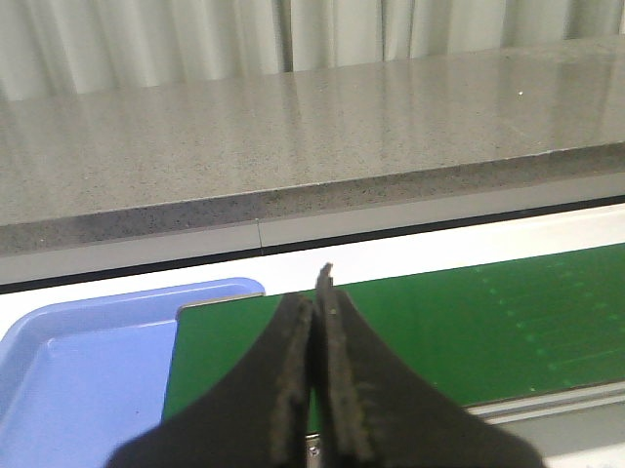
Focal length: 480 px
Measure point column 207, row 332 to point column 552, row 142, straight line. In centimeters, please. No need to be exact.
49cm
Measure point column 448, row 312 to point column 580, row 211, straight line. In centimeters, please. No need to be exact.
36cm
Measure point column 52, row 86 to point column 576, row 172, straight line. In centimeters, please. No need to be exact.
107cm
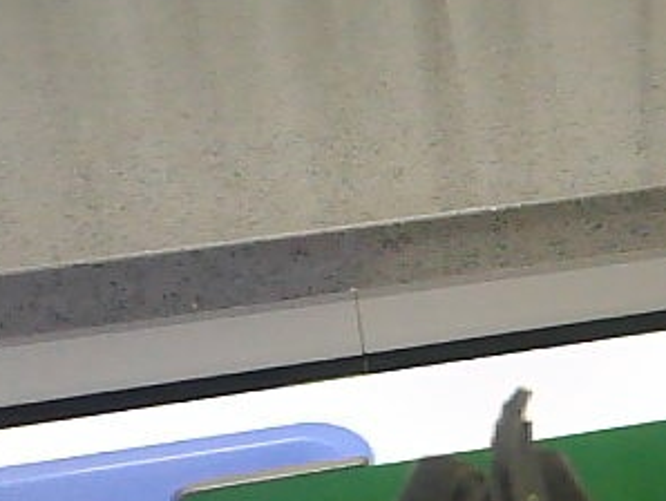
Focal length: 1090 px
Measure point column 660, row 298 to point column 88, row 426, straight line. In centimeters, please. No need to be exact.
33cm
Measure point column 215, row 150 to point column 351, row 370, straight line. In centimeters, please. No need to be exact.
17cm
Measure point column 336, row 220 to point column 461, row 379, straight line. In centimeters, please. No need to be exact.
11cm
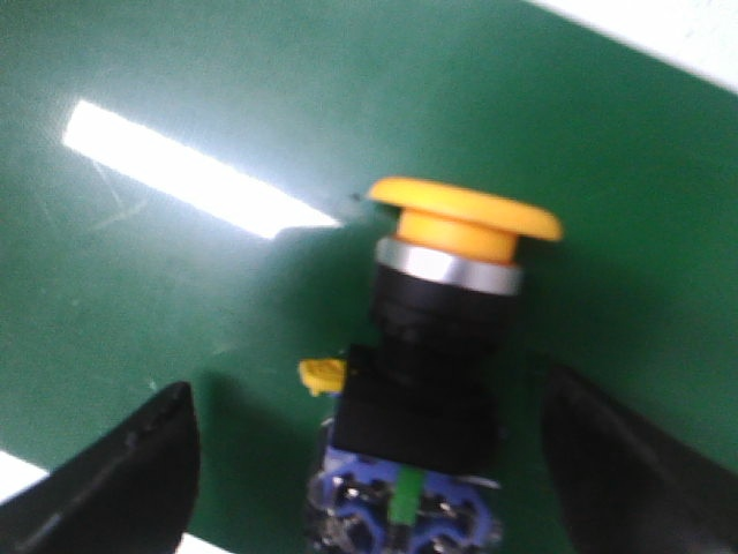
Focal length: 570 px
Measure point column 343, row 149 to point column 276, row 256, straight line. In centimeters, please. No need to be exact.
3cm
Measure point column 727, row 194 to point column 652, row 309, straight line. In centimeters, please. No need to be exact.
3cm
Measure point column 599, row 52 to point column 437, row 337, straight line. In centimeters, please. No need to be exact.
8cm
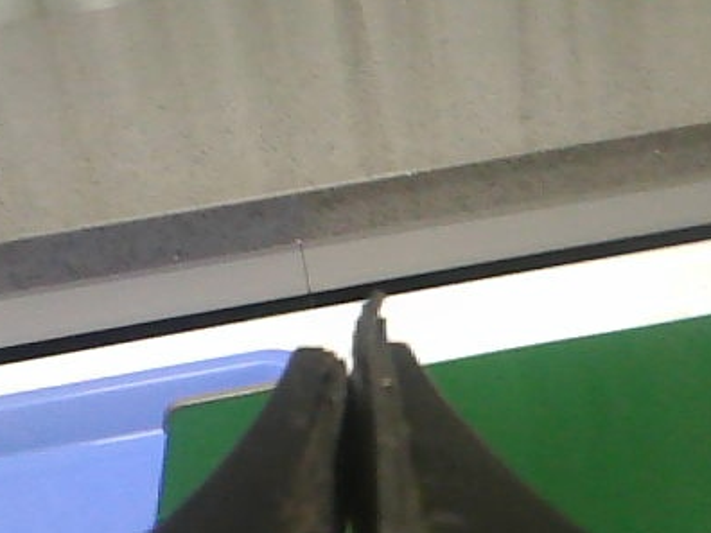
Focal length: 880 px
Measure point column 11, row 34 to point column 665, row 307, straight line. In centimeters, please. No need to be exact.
86cm
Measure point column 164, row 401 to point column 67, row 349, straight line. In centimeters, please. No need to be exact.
14cm
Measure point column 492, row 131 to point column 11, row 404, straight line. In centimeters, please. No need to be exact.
36cm
